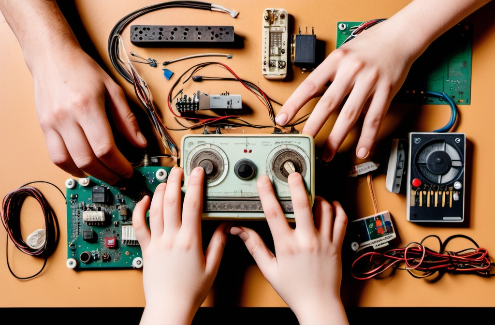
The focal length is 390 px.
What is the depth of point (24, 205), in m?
0.546
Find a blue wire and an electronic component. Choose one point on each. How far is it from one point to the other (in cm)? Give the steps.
Blue wire: at (452, 107), depth ≈ 53.6 cm
Electronic component: at (245, 169), depth ≈ 44.1 cm
Gap across the image ≈ 29.4 cm
Depth gap = 53.6 − 44.1 = 9.5 cm
Distance = √(gap across the image² + depth gap²) = √(29.4² + 9.5²) = 30.9 cm
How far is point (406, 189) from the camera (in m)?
0.524
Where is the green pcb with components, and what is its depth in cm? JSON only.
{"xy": [434, 66], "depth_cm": 54.1}
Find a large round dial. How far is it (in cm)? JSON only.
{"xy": [209, 162], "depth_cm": 44.9}
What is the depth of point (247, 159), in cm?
45.2
